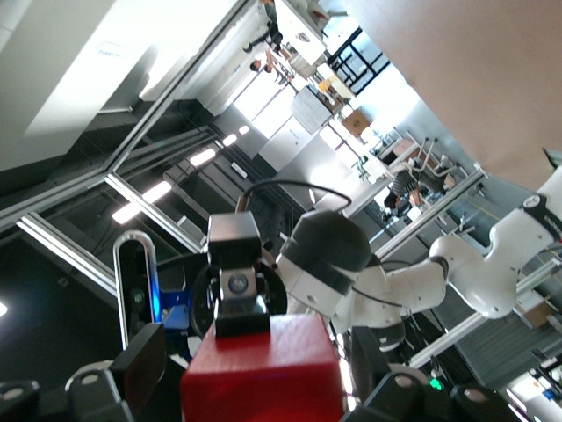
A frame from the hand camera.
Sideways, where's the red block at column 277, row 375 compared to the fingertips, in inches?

right 0.3 inches

